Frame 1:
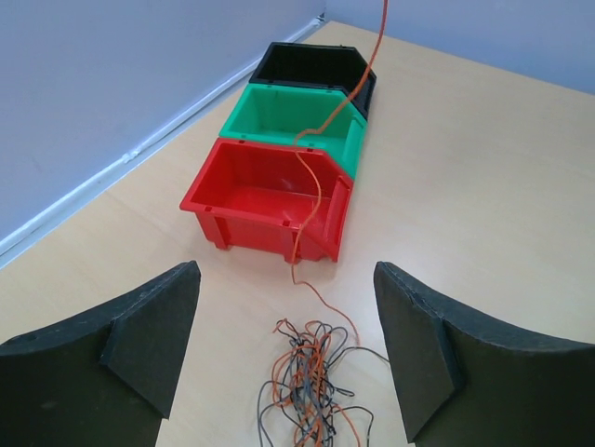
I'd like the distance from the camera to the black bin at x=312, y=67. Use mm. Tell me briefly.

The depth is 606 millimetres.

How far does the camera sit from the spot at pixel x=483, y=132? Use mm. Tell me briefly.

Its depth is about 554 millimetres.

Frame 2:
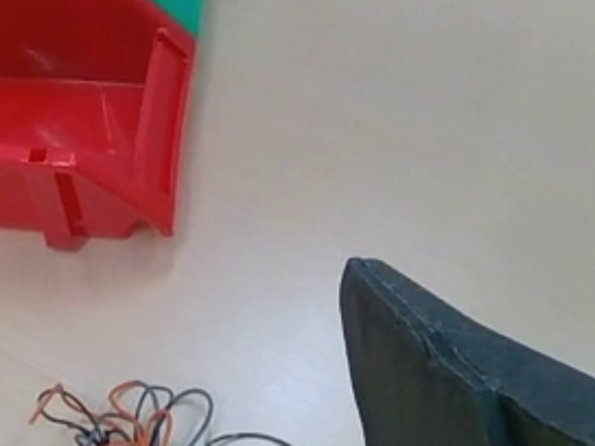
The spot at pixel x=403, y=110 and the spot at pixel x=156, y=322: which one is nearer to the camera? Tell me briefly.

The spot at pixel x=156, y=322 is the nearer one.

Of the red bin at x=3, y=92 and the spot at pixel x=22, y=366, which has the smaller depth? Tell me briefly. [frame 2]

Going with the spot at pixel x=22, y=366.

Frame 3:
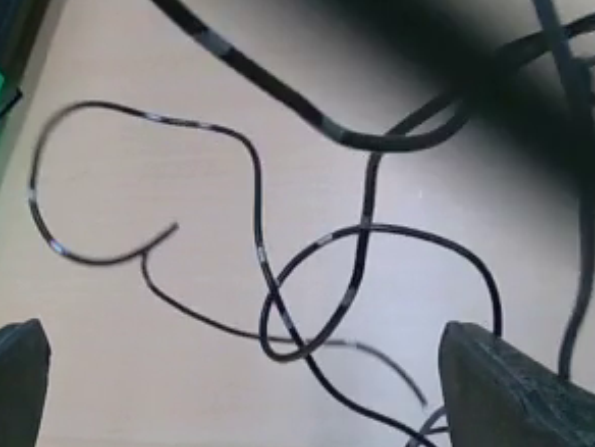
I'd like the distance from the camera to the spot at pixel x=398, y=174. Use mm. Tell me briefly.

Maybe 351 millimetres.

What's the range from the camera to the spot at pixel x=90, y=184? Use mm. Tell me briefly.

Roughly 388 millimetres.

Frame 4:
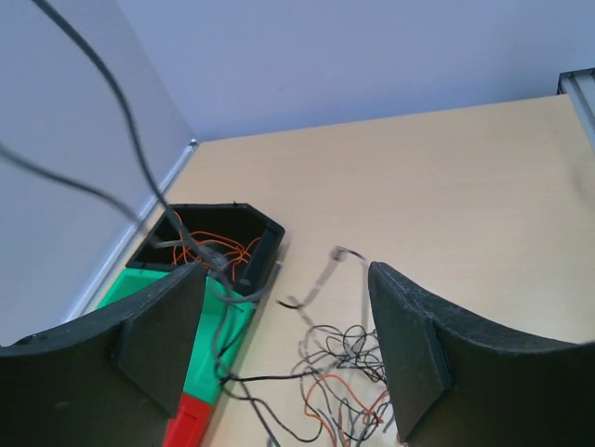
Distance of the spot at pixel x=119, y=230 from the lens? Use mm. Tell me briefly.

Looks like 667 millimetres.

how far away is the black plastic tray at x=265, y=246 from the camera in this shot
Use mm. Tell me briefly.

The depth is 488 millimetres.

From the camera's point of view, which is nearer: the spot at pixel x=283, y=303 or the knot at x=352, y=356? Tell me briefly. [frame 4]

The knot at x=352, y=356 is closer to the camera.

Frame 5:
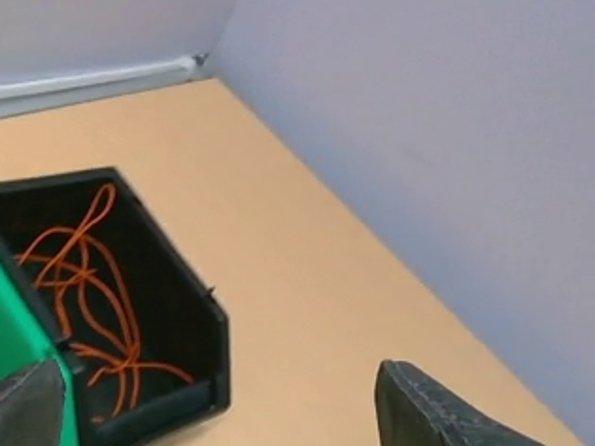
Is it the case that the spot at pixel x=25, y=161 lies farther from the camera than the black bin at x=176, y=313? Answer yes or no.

yes

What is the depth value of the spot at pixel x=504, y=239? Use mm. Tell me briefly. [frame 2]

It's about 438 millimetres away.

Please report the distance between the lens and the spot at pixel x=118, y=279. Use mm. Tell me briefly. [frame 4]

The camera is 463 millimetres from the spot at pixel x=118, y=279.

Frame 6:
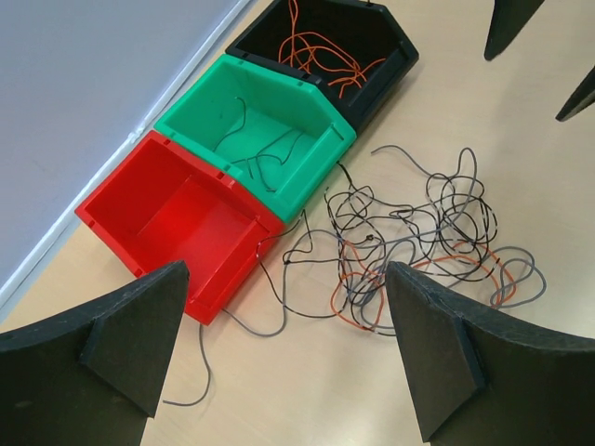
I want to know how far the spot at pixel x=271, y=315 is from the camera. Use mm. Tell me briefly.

Somewhere near 346 millimetres.

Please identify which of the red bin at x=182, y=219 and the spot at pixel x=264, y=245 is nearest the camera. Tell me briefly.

The spot at pixel x=264, y=245, by the look of it.

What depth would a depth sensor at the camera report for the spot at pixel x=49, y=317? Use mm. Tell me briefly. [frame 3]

Estimated at 357 millimetres.

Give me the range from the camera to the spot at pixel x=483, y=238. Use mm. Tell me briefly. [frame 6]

Maybe 321 millimetres.

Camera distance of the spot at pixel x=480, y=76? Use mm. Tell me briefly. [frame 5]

Maybe 711 millimetres.

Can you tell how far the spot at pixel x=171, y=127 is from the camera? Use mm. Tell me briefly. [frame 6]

Looks like 396 millimetres.

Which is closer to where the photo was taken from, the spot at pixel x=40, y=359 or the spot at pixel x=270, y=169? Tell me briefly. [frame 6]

Pretty sure it's the spot at pixel x=40, y=359.

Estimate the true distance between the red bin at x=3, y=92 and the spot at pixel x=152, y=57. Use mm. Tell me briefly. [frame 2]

Somewhere around 89 millimetres.

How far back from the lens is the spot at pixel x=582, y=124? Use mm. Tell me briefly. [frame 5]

It's roughly 673 millimetres from the lens.

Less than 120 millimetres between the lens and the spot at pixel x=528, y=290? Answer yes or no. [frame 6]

no

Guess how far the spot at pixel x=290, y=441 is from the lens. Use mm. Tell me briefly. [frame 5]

525 millimetres.

